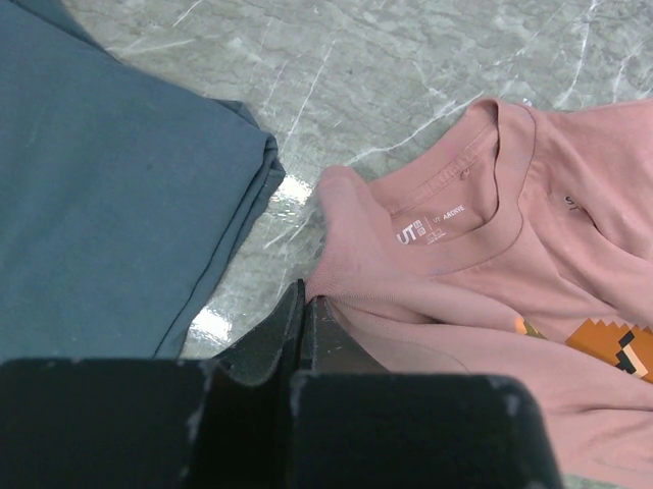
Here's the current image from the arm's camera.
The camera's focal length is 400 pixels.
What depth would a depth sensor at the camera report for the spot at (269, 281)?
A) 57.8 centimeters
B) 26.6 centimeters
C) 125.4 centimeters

B

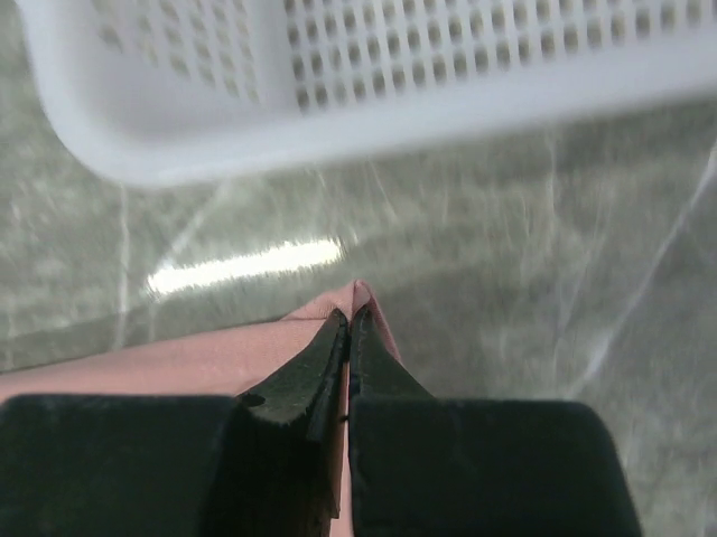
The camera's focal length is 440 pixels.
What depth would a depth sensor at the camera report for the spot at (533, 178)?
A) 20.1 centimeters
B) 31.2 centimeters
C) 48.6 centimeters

A

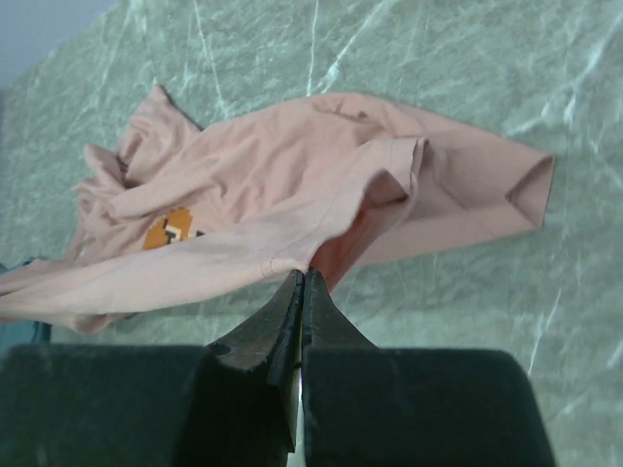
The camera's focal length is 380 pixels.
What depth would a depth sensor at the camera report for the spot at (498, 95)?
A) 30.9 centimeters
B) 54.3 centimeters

A

